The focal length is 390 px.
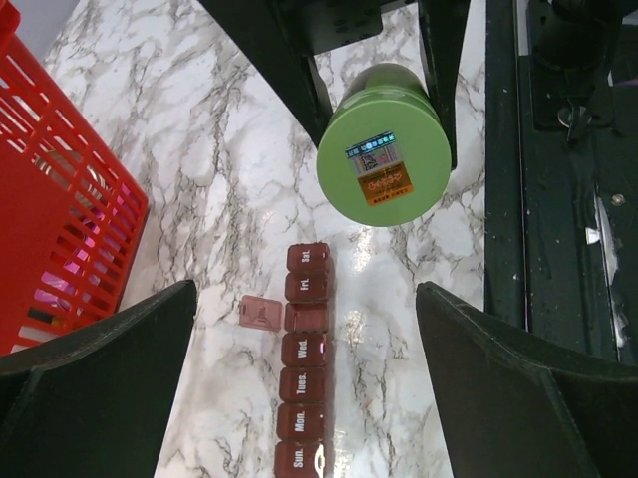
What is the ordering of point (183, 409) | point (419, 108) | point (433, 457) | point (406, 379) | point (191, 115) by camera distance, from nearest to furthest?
point (419, 108)
point (433, 457)
point (406, 379)
point (183, 409)
point (191, 115)

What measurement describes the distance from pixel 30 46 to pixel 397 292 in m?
0.727

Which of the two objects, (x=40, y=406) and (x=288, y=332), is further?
(x=288, y=332)

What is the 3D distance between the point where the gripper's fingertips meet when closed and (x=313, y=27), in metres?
0.129

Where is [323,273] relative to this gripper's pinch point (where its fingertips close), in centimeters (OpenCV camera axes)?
(0.8, 0.8, 20.9)

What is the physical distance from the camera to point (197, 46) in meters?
0.582

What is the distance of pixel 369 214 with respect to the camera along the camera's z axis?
0.509 feet

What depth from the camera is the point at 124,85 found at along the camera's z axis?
22.85 inches

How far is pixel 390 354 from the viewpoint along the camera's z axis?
1.112 feet

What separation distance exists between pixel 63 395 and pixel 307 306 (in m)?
0.282

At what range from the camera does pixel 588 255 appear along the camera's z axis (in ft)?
1.108

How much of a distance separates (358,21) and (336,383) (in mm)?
274

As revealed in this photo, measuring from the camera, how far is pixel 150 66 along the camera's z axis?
0.586 meters

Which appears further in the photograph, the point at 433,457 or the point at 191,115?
the point at 191,115

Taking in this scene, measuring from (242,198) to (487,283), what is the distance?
0.271 m

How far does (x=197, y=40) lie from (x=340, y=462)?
594mm

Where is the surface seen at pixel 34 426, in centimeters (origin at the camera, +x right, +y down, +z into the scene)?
(-5.1, 3.2, 6.8)

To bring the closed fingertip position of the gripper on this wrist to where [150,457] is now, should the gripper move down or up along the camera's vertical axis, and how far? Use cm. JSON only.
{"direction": "down", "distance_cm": 4.3}

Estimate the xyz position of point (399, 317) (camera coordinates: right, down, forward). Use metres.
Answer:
(0.070, 0.066, 0.351)

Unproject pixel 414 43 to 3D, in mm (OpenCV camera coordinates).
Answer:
(117, -254, 490)

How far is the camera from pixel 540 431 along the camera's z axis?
6.6 centimetres

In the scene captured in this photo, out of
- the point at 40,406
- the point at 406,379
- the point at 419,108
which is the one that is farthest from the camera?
the point at 406,379

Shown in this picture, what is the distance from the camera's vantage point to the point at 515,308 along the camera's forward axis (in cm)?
33.6

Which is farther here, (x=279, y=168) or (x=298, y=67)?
(x=279, y=168)

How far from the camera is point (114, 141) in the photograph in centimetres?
53.1

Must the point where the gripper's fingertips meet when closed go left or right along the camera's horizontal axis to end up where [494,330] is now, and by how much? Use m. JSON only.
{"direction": "right", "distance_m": 0.049}

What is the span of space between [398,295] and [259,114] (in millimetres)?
292
